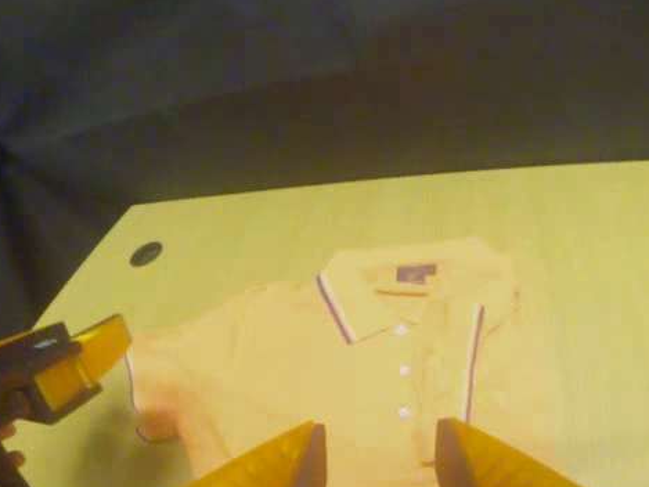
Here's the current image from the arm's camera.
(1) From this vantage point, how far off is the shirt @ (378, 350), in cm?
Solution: Roughly 35.5 cm.
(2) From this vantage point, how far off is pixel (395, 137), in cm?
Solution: Roughly 53.9 cm.
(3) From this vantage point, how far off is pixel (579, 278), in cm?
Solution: Roughly 35.6 cm.
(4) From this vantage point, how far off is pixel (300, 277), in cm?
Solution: Roughly 47.1 cm.
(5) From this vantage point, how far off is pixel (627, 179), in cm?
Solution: Roughly 45.1 cm.
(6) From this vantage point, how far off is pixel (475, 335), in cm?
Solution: Roughly 32.6 cm.
